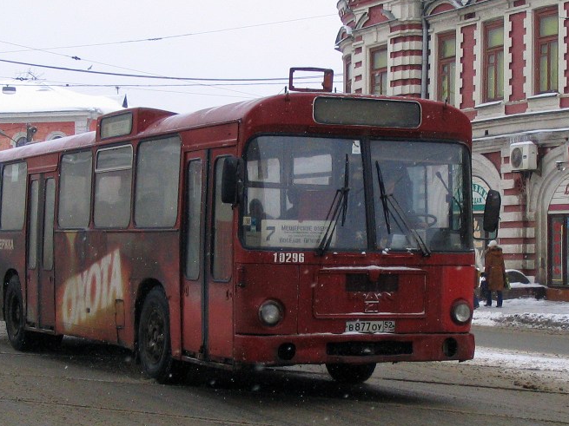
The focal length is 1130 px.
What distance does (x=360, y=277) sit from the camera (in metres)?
10.3

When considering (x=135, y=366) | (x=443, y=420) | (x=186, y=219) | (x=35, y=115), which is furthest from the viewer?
(x=35, y=115)

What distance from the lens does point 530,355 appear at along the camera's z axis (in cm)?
1581

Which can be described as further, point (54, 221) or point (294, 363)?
point (54, 221)

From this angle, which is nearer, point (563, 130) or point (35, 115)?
point (563, 130)

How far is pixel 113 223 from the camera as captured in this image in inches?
510

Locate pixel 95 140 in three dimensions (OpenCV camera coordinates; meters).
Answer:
(-2.29, -0.89, 13.63)

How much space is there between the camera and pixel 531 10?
30.7 metres

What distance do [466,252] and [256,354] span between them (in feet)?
7.61

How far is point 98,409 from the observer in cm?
989

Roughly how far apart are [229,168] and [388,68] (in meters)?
26.1

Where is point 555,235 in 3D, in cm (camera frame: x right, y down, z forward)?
(723, 61, 3037)

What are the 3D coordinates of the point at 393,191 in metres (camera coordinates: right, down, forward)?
(1.02, -0.20, 10.53)

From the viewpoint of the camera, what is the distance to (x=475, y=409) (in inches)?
397

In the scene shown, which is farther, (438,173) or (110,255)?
(110,255)

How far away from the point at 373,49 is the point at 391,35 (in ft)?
5.03

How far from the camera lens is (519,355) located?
1575cm

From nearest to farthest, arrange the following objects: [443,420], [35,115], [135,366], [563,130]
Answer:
1. [443,420]
2. [135,366]
3. [563,130]
4. [35,115]

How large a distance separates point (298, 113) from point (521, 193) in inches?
851

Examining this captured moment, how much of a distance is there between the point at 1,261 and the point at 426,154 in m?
8.26

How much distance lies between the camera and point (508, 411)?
998cm

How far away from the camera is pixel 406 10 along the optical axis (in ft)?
114

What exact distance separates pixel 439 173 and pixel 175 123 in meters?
2.89
